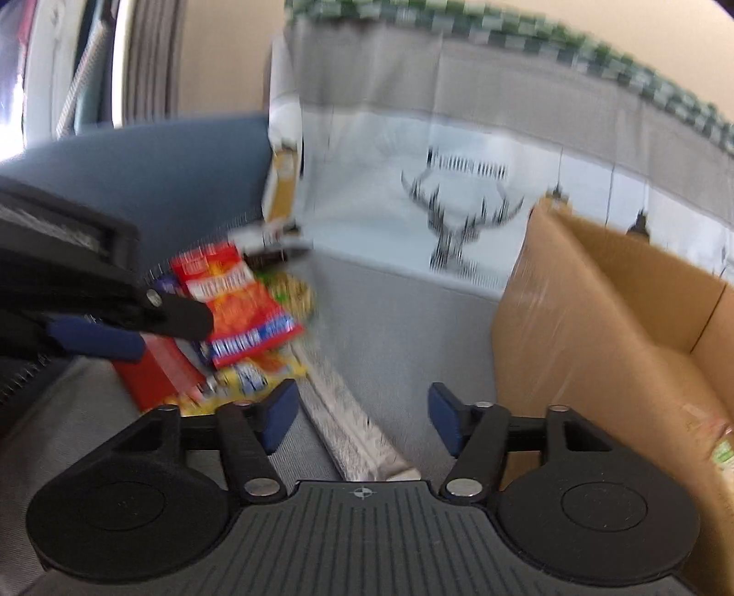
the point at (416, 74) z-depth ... 45.7 cm
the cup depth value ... not in this picture
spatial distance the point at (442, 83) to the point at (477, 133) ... 10.2 cm
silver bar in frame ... yes
